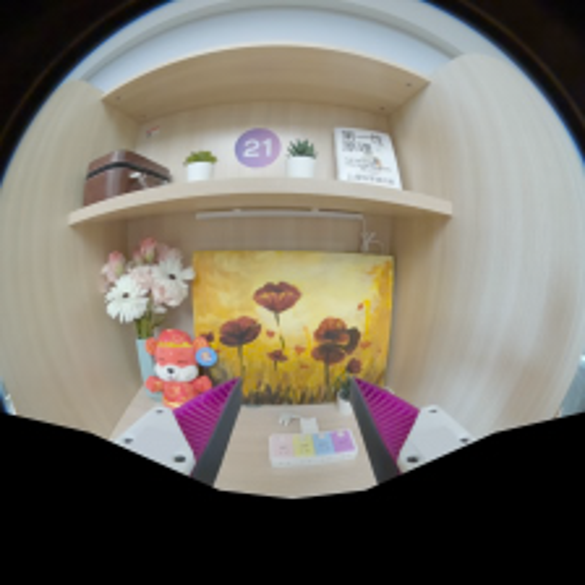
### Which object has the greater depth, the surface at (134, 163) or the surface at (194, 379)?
surface at (194, 379)

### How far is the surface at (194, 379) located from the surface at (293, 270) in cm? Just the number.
36.1

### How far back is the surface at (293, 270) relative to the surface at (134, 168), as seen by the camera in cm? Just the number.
22.4

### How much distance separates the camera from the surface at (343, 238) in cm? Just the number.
56.5

